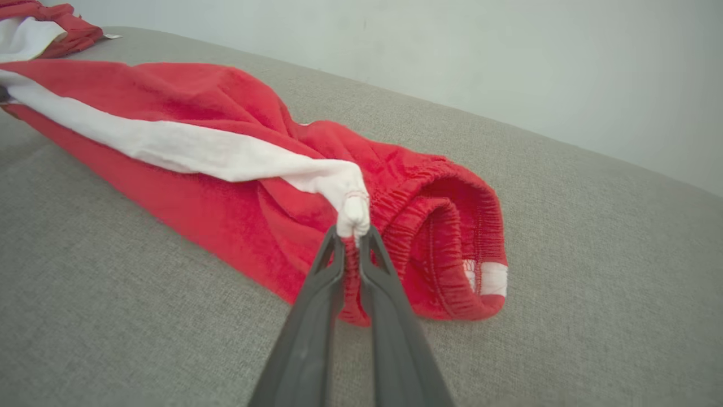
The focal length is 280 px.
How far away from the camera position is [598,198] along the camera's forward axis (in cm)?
23.0

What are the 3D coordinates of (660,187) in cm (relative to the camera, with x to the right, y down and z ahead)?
(31.3, -1.6, 27.3)

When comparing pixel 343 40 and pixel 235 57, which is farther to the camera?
pixel 343 40

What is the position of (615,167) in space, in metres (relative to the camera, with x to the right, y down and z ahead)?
(0.277, -0.038, 0.289)

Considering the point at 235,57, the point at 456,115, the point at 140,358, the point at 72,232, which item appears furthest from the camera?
the point at 235,57

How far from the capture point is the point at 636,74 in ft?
1.197

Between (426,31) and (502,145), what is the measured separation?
275 mm

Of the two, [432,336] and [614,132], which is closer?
[432,336]

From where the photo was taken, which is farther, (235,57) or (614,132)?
(614,132)

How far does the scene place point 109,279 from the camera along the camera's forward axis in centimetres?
14.0

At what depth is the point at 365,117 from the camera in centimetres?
27.1

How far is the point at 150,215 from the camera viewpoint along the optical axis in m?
0.165

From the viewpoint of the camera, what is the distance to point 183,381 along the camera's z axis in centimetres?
11.7

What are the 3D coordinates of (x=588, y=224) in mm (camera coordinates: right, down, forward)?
(172, 16, 203)

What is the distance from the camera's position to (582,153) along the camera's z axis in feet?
0.992

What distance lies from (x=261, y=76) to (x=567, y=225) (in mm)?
329

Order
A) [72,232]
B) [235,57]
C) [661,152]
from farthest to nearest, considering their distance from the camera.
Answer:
[661,152], [235,57], [72,232]

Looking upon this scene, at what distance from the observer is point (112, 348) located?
0.122 metres

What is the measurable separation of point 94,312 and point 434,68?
0.509 m

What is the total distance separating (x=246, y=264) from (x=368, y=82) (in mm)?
470

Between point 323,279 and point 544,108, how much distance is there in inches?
19.91

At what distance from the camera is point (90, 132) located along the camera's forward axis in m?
0.157

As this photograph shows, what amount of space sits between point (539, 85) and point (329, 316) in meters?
0.502
